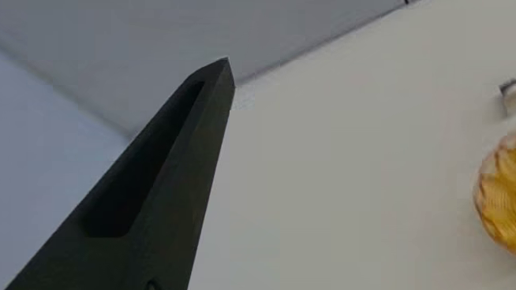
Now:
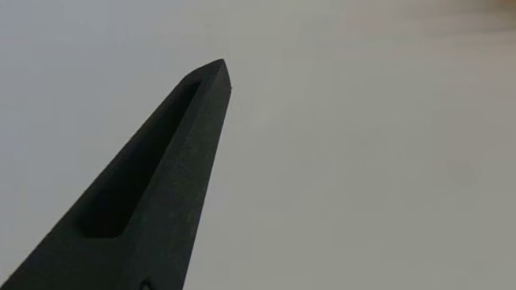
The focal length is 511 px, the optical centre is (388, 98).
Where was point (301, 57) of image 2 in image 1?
out of view
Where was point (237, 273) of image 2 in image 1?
out of view
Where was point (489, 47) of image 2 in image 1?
out of view
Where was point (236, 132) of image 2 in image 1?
out of view
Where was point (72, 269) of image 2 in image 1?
on the gripper
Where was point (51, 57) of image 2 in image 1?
out of view
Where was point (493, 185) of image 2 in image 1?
out of view
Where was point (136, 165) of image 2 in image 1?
on the gripper
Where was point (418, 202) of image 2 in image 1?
out of view
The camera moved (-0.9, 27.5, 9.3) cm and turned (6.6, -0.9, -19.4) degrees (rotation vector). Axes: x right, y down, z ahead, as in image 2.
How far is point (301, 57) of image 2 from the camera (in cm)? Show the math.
Same point in image 1: out of view, so can't triangulate
Estimated depth ≈ 30.5 cm
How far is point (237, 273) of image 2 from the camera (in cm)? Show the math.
Same point in image 1: out of view, so can't triangulate
Estimated depth ≈ 20.6 cm
